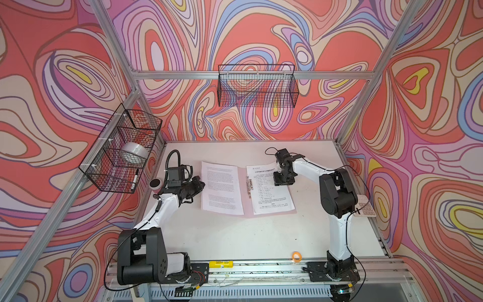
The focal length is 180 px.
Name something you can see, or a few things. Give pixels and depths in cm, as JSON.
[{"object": "orange tape ring", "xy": [295, 253], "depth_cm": 79.2}, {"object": "white tape roll in basket", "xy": [135, 153], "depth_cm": 73.9}]
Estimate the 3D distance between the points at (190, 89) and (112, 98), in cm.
36.5
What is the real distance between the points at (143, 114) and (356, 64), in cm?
106.1
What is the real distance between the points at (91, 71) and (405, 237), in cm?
139.3
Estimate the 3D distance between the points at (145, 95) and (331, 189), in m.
1.018
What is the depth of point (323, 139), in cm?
129.6
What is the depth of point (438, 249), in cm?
63.1
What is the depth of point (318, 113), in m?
1.137
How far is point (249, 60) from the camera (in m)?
0.906
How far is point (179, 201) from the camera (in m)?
0.643
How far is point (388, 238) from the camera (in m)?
0.862
